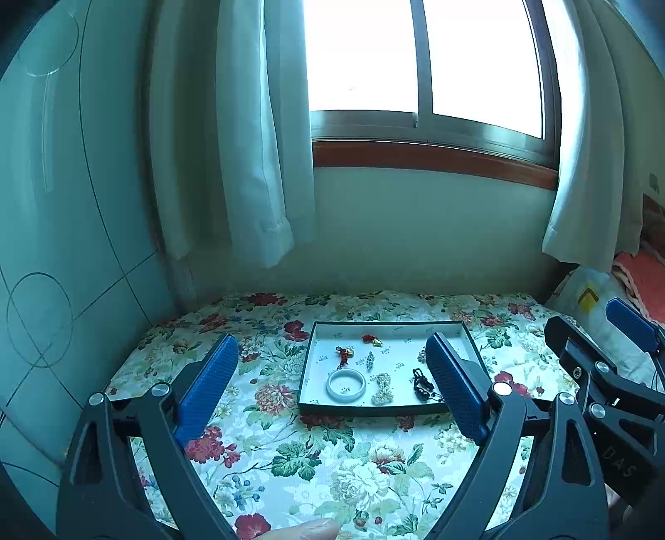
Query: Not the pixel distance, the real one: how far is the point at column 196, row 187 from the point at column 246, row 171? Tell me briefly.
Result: About 22.8 centimeters.
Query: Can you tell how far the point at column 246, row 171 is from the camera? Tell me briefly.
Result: 44.5 centimeters from the camera.
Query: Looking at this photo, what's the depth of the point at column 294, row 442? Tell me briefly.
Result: Maybe 31.5 centimeters.
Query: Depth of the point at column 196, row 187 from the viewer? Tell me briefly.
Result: Close to 57.4 centimeters.
